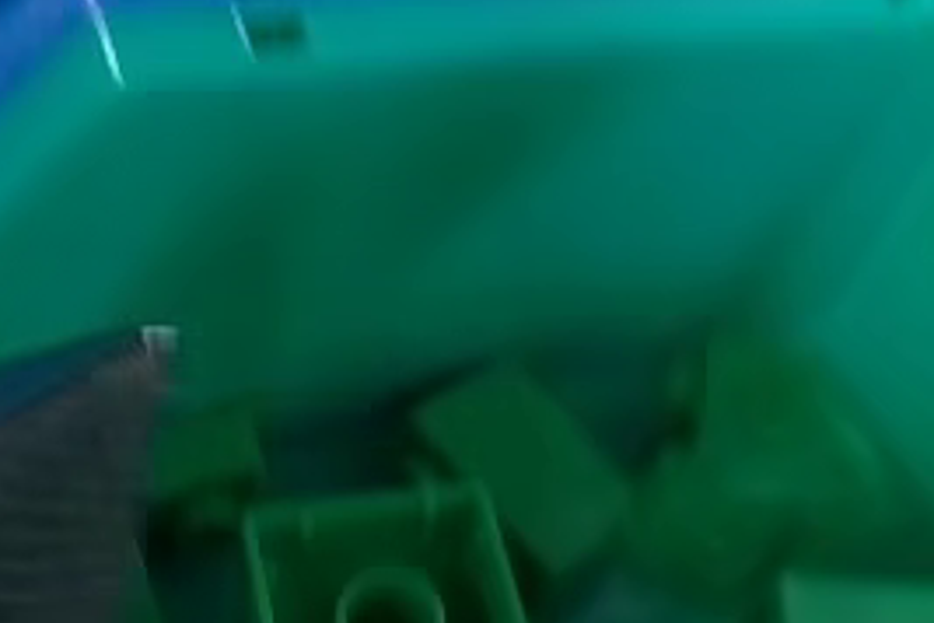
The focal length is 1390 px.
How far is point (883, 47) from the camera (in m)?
0.190
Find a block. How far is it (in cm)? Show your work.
Position in the image: (498, 432)
Edges: (466, 381), (597, 563)
Apparent size = √((597 - 466)² + (563 - 381)²) = 224 px
Real size ≈ 3.2 cm
Distance from the camera = focal length · real size / apparent size = 1390 · 3.2 / 224 = 19.9 cm
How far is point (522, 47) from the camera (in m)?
0.157
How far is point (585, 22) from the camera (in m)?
0.162
